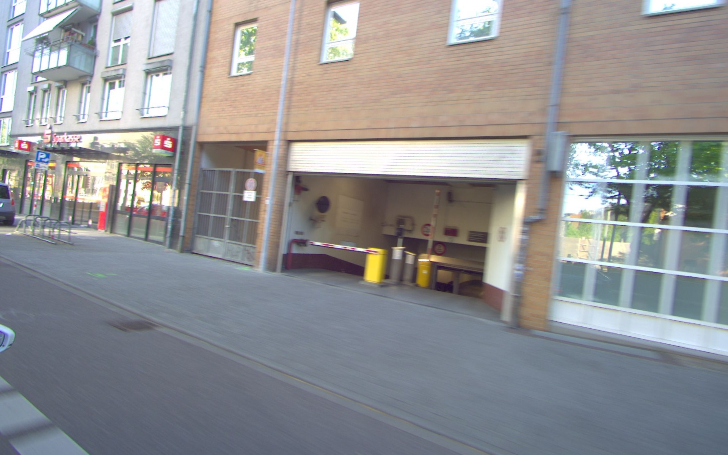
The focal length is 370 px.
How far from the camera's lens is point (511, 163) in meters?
8.23

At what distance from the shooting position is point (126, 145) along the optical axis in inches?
624

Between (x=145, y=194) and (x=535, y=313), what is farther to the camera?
(x=145, y=194)

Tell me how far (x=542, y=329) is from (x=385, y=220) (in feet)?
37.0

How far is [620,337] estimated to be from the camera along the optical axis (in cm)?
703

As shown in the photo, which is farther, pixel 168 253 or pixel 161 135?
pixel 161 135

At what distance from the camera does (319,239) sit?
1386cm

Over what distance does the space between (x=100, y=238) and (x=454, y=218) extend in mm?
13980

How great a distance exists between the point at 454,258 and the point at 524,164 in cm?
1362

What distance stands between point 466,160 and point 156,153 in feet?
38.1

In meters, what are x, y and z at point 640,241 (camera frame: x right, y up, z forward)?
(5.24, -0.07, 7.13)

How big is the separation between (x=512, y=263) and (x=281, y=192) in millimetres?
6816

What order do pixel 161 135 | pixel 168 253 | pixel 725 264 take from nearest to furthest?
1. pixel 725 264
2. pixel 168 253
3. pixel 161 135

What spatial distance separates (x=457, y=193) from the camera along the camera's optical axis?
54.3 feet

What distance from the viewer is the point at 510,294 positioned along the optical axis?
8155mm

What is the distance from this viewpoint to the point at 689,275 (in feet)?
22.0

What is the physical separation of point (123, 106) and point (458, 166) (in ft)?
48.6

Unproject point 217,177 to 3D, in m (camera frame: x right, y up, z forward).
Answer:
(-5.24, 2.04, 13.20)

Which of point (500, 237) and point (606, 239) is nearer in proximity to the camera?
point (606, 239)

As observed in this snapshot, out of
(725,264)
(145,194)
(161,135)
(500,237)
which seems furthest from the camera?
(145,194)

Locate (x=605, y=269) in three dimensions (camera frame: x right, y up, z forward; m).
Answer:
(4.73, -0.60, 7.37)

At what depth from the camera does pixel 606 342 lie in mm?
7066

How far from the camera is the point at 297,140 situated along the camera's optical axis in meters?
11.2
